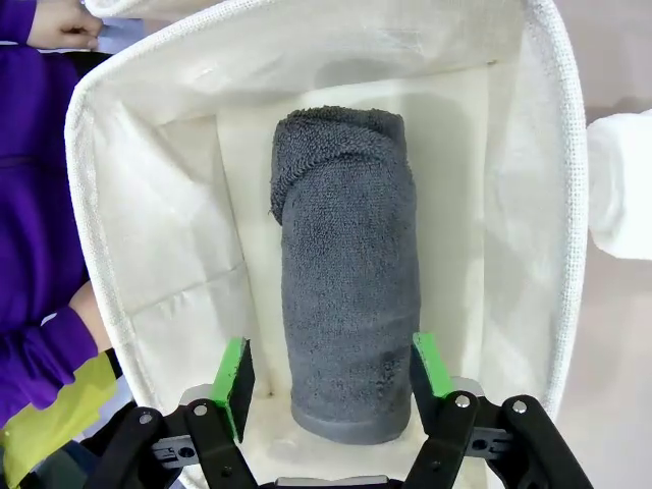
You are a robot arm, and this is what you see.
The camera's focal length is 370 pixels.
Depth ordering question: the point at <559, 268> in front of the point at <420, 39> relative to the camera? True or false?
True

Using depth, how far is the point at <226, 285> from the dark grey towel at pixel <346, 295>? Measure in centimetres. Reply in plain English.
Around 10.9 cm, point to point.

From where the camera is, is the dark grey towel at pixel <346, 295> the more distant one compared to the point at <55, 382>? True or false?
False

Give me the range from the camera to the point at <183, 381>. Measure in centimetres. Reply in plain English.
Approximately 21.1 cm.

Say how much deeper the point at <594, 45> sits than the point at <582, 212>. Measure in centimetres. Reply in plain English.
About 7.0 cm further away.

10 cm: is the point at <226, 285> farther than that from the camera? True or false?
True

